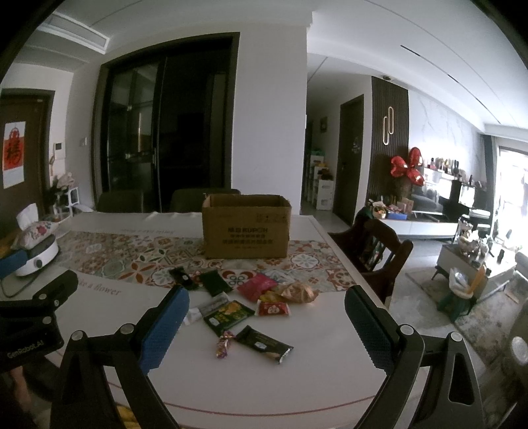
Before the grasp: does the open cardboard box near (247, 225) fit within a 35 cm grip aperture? Yes
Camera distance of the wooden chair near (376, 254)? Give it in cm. It's 70.9 cm away.
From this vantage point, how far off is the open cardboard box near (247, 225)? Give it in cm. Looks like 51.5 cm.
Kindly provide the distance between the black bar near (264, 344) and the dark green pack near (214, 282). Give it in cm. Approximately 19.6 cm.
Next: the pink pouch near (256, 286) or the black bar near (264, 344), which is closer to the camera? That would be the black bar.
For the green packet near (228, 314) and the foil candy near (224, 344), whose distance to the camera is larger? That's the green packet.
